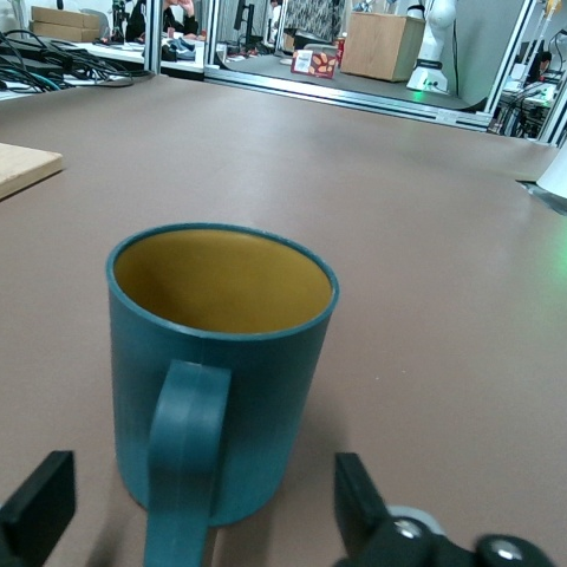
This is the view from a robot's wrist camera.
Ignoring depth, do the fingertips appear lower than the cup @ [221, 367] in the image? Yes.
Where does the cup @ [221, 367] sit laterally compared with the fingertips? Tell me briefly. 0.6 cm right, roughly.
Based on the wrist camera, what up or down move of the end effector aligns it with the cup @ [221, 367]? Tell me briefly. Move 4.3 cm up.
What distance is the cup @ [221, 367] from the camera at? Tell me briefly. Looks like 13.0 cm.
